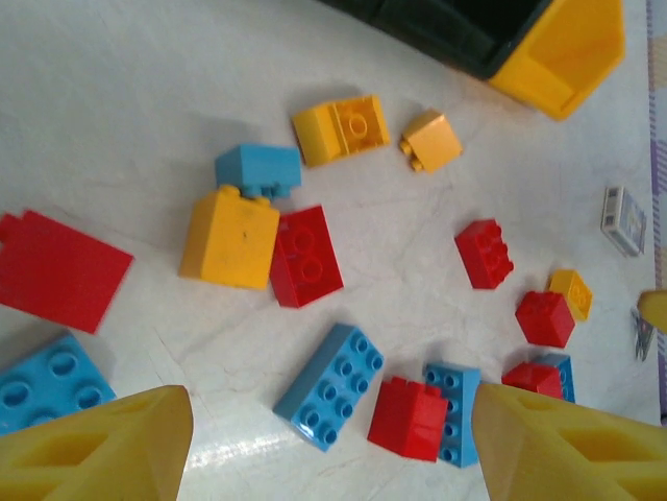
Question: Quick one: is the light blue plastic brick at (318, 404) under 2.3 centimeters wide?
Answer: No.

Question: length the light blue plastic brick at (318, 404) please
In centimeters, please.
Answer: About 6.2 centimeters.

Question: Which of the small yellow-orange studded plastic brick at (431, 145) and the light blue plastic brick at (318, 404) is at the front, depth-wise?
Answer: The light blue plastic brick.

